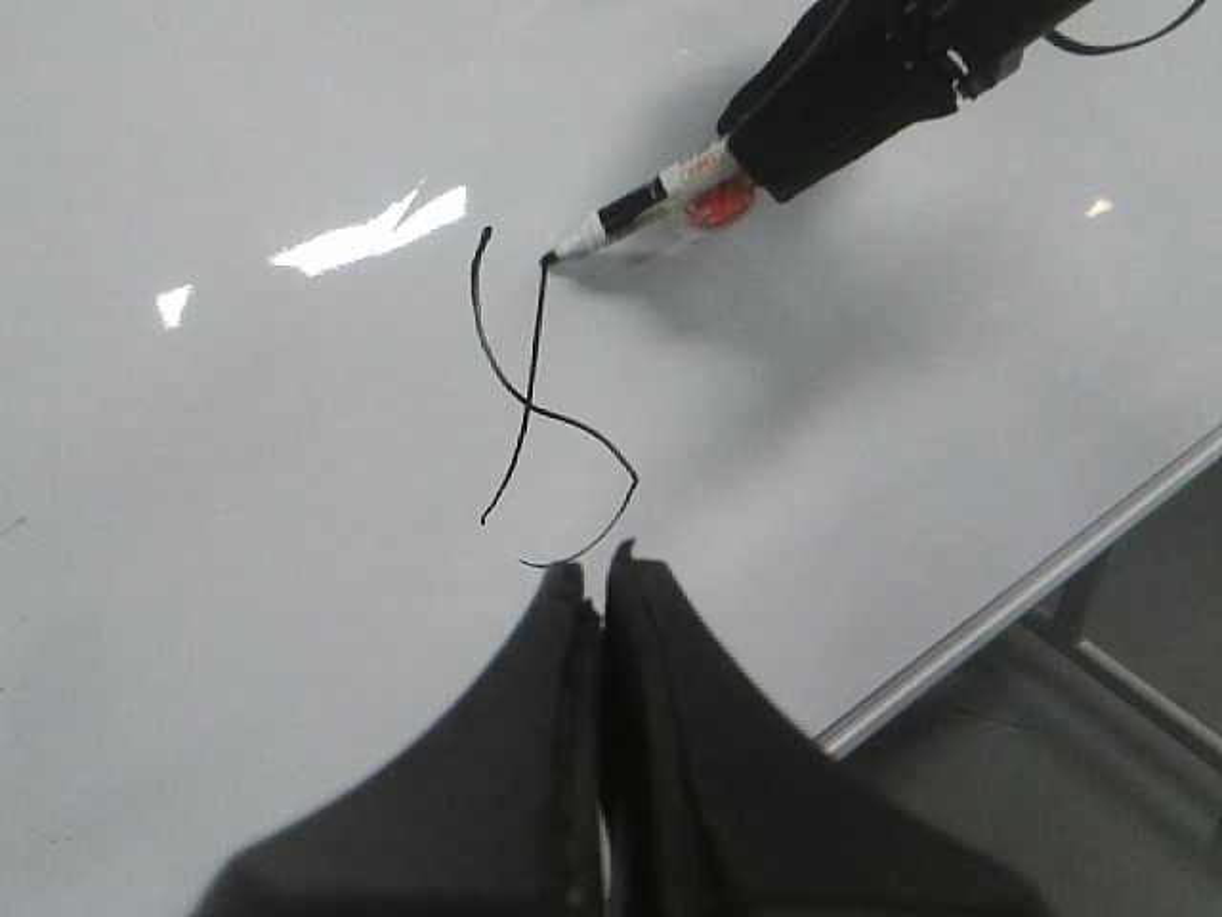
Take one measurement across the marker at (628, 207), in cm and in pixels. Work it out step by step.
Actual span ≈ 7.7 cm
Endpoints: (560, 239), (734, 160)
Span in pixels = √((734 − 560)² + (239 − 160)²) = 191 px
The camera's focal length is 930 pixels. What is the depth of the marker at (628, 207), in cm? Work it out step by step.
Depth = focal length × actual span ÷ span in pixels = 930 × 7.7 ÷ 191 = 37.5 cm
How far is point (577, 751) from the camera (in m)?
0.075
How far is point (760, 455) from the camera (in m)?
0.428
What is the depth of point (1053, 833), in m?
1.139
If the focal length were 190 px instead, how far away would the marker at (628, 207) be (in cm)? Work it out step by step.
Depth = focal length × actual span ÷ span in pixels = 190 × 7.7 ÷ 191 = 7.7 cm
